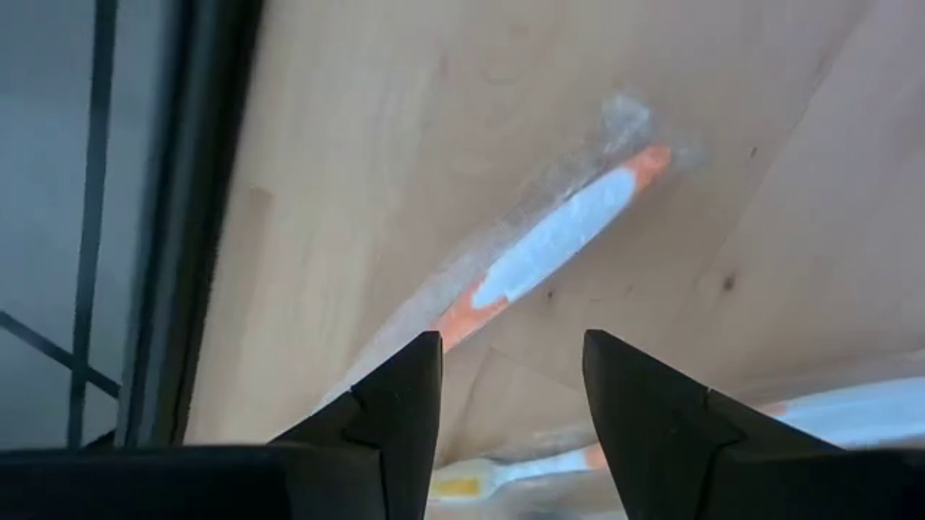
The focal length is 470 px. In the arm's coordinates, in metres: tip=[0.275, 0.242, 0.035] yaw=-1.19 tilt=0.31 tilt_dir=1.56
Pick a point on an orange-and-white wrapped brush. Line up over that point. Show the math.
Orange-and-white wrapped brush: at (557, 247)
Where the gripper would land: (535, 297)
Error right in the image ≈ 0.006 m
Error up in the image ≈ 0.016 m
Image right, in the arm's axes = (cos(yaw), sin(yaw)) = (cos(-1.19), sin(-1.19)) = (0.372, -0.928)
Image up, in the arm's axes = (-sin(yaw), cos(yaw)) = (0.928, 0.372)
Move = error right × image right + error up × image up = 0.006 × (0.372, -0.928) + 0.016 × (0.928, 0.372) = (0.017, 0.000) m
Target = tip + move = (0.275, 0.242) + (0.017, 0.000) = (0.292, 0.242) m
Length of the move = √(0.017² + 0.000²) = 0.017 m
Lined up before the move (within 0.02 m)? 0.017 < 0.02, so yes
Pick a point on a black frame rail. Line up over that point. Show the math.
Black frame rail: at (181, 217)
Where the gripper would land: (535, 297)
Error right in the image ≈ -0.122 m
Error up in the image ≈ 0.023 m
Image right, in the arm's axes = (cos(yaw), sin(yaw)) = (cos(-1.19), sin(-1.19)) = (0.372, -0.928)
Image up, in the arm's axes = (-sin(yaw), cos(yaw)) = (0.928, 0.372)
Move = error right × image right + error up × image up = -0.122 × (0.372, -0.928) + 0.023 × (0.928, 0.372) = (-0.024, 0.122) m
Target = tip + move = (0.275, 0.242) + (-0.024, 0.122) = (0.251, 0.364) m
Length of the move = √((-0.024)² + 0.122²) = 0.124 m
Lined up before the move (within 0.02 m)? 0.124 ≥ 0.02, so no
